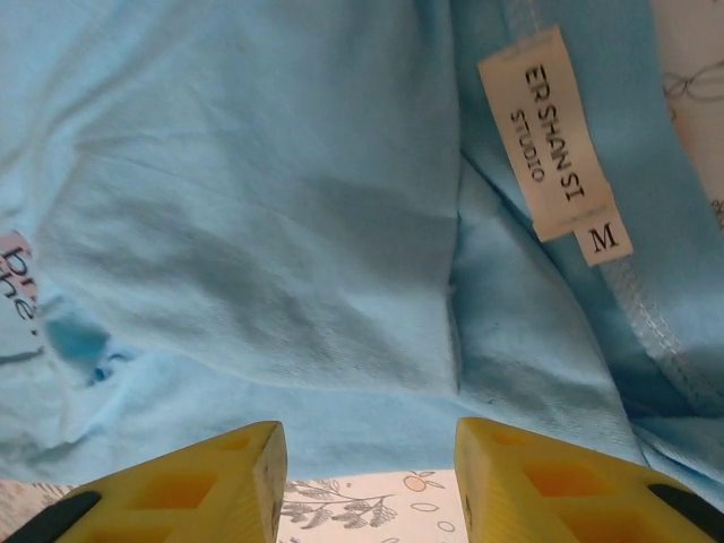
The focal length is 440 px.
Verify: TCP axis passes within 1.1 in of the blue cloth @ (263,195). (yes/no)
no
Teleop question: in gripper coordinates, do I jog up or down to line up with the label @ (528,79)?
up
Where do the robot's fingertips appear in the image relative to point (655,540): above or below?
above
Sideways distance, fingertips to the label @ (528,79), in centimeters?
right: 3.2 cm
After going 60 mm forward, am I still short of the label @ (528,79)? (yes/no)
no
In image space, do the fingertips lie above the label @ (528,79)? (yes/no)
no
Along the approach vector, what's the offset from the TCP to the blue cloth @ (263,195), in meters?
0.046 m
